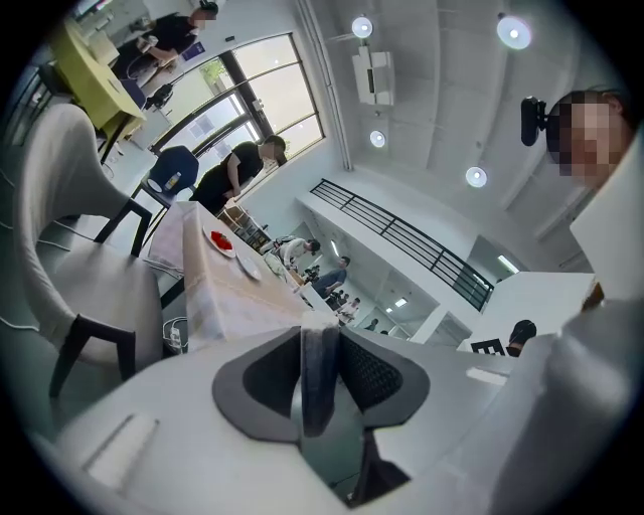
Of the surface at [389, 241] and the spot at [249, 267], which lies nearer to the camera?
spot at [249, 267]
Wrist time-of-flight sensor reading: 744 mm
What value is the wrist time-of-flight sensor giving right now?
The wrist time-of-flight sensor reads 744 mm.
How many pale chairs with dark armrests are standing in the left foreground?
There is one pale chair with dark armrests in the left foreground.
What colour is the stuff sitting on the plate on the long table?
Bright red
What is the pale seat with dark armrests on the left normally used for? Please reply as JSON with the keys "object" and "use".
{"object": "chair", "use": "sitting on"}
